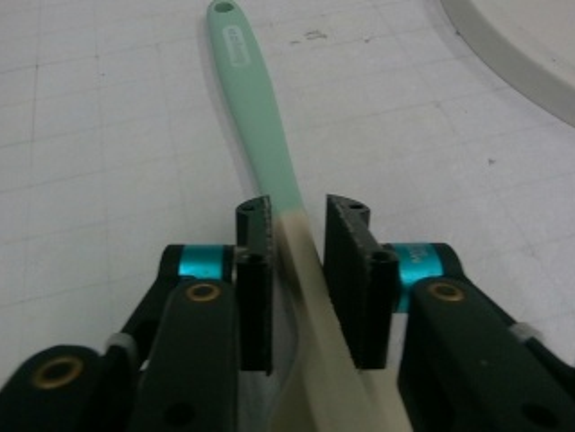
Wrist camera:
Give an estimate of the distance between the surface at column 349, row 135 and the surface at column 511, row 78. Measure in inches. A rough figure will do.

I'd say 3 inches.

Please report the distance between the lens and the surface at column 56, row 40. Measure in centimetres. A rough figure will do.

It's roughly 15 centimetres from the lens.

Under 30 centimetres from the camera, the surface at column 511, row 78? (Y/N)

Y

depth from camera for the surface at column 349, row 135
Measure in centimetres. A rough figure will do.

Looks like 14 centimetres.

